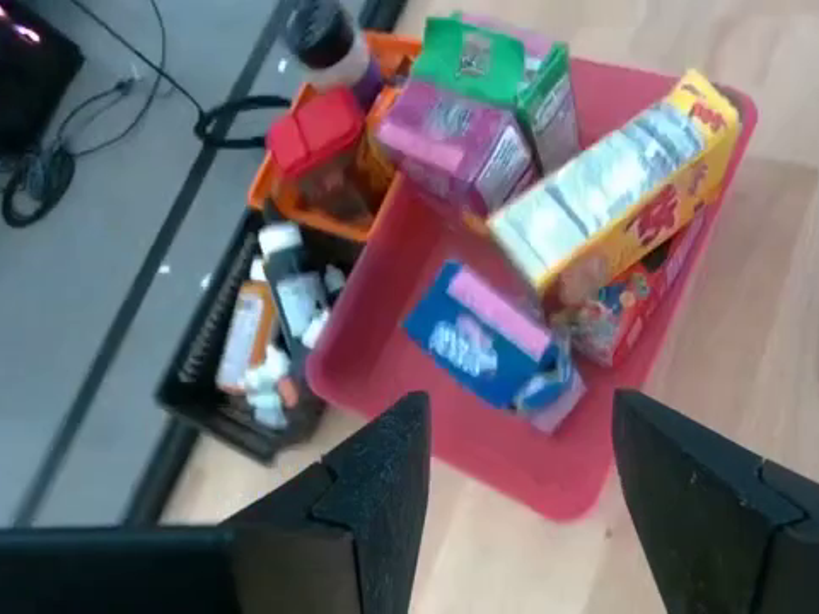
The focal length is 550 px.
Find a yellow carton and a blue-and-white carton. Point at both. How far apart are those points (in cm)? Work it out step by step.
Yellow carton: pixel (625, 179), depth: about 24.7 cm
Blue-and-white carton: pixel (485, 341), depth: about 24.9 cm
Difference in the image plane: about 9.6 cm
Depth difference = 24.9 - 24.7 = 0.2 cm
Distance = sqrt(difference in the image plane^2 + depth difference^2) = sqrt(9.6^2 + 0.2^2) = 9.6 cm
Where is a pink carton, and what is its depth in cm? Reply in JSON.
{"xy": [449, 139], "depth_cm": 28.1}
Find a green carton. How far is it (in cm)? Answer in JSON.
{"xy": [499, 62], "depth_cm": 28.6}
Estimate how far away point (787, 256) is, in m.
0.335
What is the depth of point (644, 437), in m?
0.089
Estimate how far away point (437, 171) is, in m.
0.285
